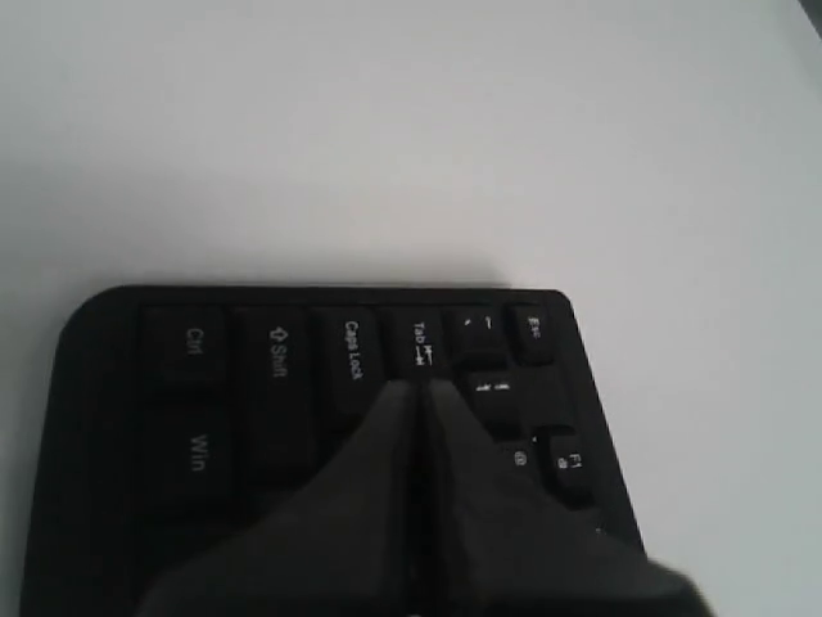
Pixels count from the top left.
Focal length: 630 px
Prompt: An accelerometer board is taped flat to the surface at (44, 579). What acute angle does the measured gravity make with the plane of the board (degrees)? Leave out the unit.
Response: 63

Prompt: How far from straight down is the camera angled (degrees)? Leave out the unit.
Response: 34

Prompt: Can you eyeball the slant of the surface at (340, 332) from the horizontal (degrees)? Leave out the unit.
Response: 5

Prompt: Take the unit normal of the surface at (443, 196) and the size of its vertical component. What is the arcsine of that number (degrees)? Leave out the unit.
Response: 90

